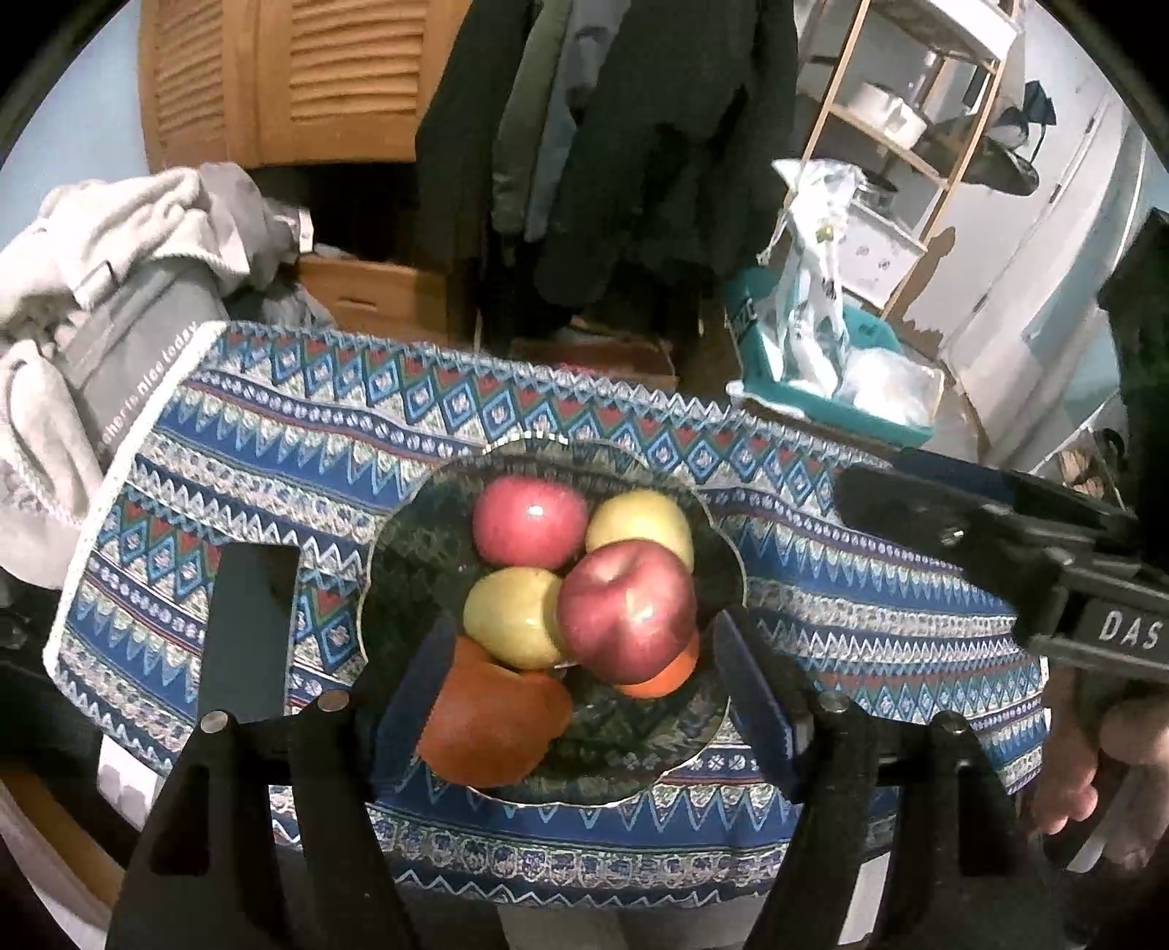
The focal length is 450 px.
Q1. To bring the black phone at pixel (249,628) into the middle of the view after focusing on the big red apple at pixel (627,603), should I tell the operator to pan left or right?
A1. Left.

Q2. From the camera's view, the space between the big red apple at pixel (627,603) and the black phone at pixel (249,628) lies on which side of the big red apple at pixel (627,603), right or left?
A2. Left.

